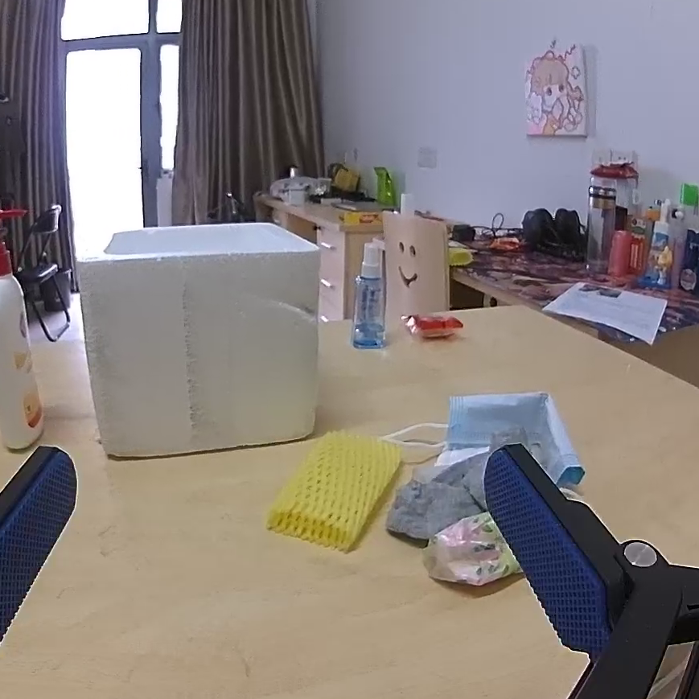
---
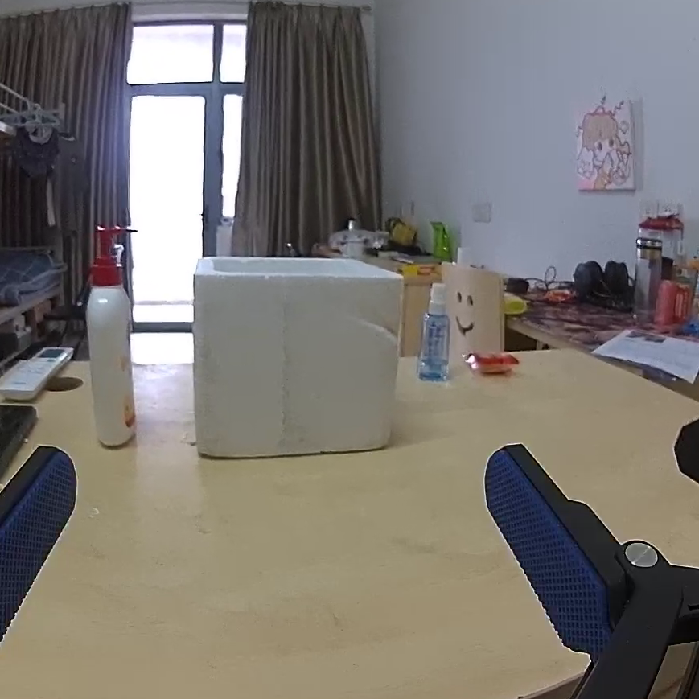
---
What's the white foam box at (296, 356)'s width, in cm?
17.6 centimetres
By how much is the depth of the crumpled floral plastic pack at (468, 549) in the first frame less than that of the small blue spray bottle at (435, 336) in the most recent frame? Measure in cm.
40.0 centimetres
